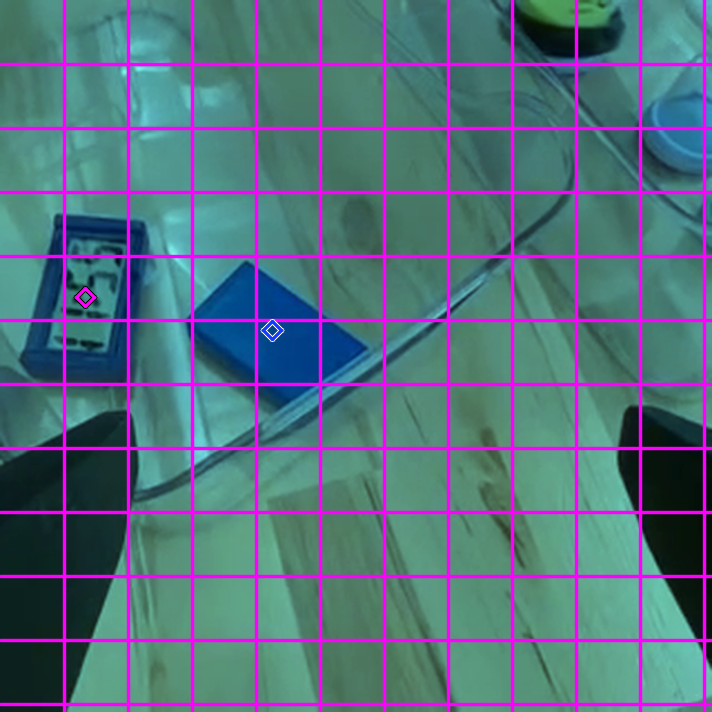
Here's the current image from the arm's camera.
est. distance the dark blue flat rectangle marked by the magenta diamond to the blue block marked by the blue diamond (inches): 3
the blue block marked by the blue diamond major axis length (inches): 2
